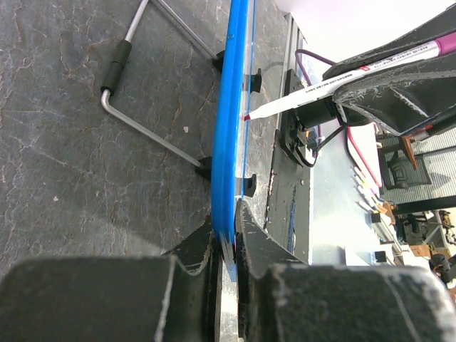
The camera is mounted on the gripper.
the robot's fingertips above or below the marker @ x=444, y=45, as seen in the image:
Below
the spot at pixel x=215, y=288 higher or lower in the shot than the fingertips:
Lower
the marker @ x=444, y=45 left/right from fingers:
Right by 5 inches
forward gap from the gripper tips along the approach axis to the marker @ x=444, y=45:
3 inches
